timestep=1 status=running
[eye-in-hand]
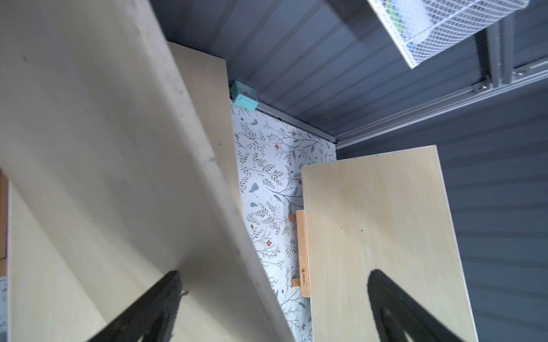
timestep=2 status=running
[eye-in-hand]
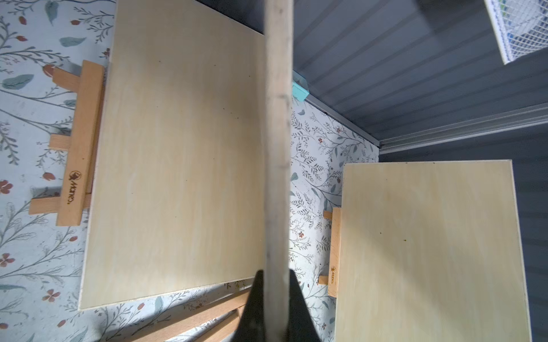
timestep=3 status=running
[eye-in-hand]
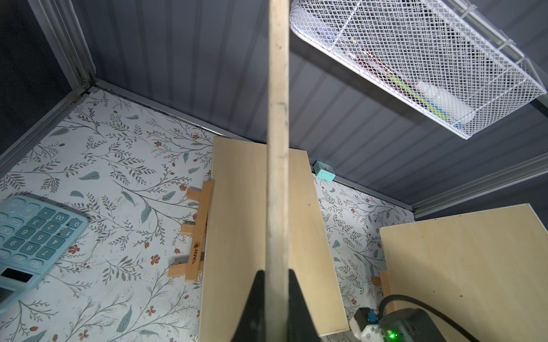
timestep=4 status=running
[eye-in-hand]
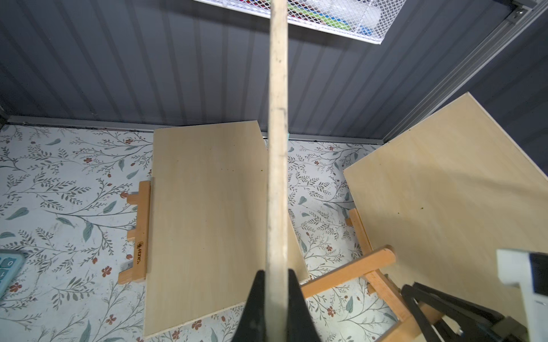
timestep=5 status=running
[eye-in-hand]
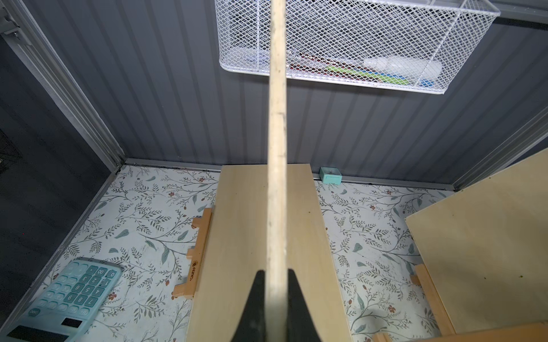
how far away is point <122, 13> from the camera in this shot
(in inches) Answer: ~14.7 inches.
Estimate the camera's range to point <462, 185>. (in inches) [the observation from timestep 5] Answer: ~25.8 inches.
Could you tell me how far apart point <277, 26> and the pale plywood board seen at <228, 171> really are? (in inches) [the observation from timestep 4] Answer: ~16.5 inches.
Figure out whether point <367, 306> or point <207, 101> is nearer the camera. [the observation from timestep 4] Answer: Point <367, 306>.
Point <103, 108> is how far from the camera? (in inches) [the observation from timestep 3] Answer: ~18.3 inches.
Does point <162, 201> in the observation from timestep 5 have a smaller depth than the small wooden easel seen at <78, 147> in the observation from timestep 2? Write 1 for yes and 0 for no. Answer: 0
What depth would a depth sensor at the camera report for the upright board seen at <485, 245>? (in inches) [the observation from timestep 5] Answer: ~14.0 inches.
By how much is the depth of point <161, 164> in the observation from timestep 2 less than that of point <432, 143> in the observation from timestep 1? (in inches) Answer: 11.7 inches.
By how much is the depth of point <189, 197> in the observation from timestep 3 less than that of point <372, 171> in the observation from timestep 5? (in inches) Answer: 8.1 inches.
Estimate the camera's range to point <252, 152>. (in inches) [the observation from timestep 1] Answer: ~19.3 inches.
